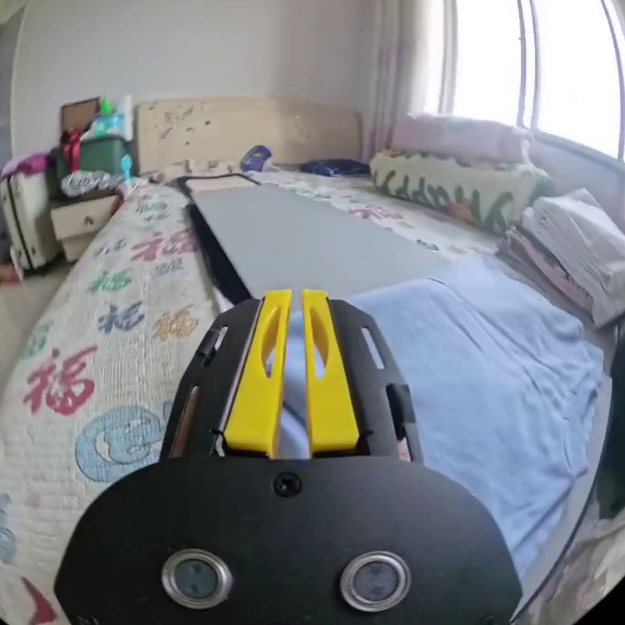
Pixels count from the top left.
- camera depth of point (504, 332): 0.319 metres
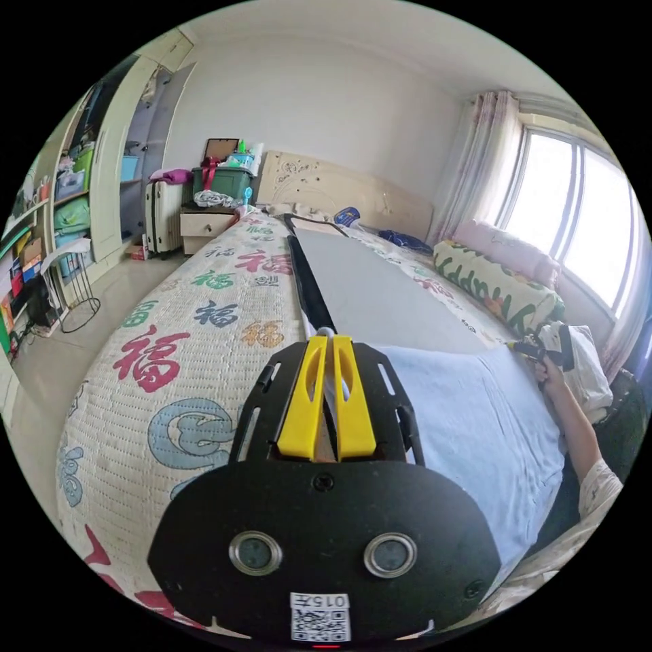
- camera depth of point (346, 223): 1.852 metres
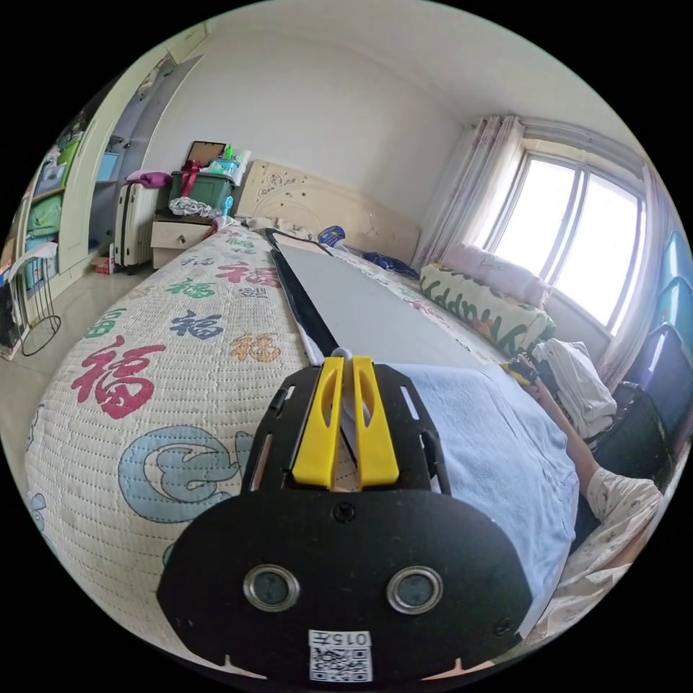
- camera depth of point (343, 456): 0.184 metres
